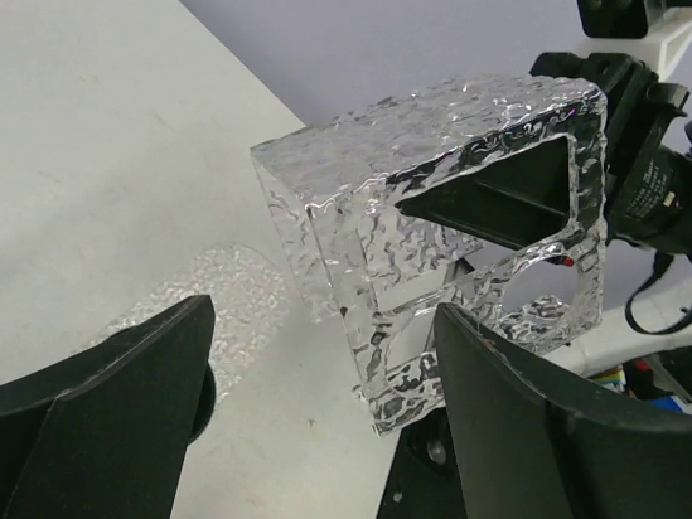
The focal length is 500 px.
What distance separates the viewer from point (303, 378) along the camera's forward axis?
520 millimetres

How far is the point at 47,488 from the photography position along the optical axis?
0.068 meters

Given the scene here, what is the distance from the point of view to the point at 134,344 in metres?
0.102

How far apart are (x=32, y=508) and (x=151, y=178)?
0.505 m

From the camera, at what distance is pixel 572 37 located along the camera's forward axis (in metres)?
0.633

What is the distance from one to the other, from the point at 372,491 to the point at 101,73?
1.797ft

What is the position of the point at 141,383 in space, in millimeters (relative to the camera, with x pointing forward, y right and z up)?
(98, -41, -25)

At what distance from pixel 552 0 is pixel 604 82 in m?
0.485

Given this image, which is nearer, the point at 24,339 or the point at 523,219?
the point at 523,219

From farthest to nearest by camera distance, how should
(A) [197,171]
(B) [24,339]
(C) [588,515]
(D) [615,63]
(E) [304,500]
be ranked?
(A) [197,171] → (E) [304,500] → (B) [24,339] → (D) [615,63] → (C) [588,515]

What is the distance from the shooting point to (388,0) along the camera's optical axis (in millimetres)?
680

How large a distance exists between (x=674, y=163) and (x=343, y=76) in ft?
1.881

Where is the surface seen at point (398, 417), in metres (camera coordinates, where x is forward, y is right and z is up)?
(0.177, 0.019, -0.056)

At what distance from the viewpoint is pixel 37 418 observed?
6.5cm

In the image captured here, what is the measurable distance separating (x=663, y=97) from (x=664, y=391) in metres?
1.441

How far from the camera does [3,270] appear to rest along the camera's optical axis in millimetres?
383

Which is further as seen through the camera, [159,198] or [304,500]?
[159,198]

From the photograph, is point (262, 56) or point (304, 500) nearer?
point (304, 500)

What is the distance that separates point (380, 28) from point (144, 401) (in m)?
0.709

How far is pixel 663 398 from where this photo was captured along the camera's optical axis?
138.4cm

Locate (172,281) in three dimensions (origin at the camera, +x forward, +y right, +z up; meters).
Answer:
(0.478, -0.169, -0.021)

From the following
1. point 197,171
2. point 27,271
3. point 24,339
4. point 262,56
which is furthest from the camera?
point 262,56

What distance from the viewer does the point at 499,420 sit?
8.8cm
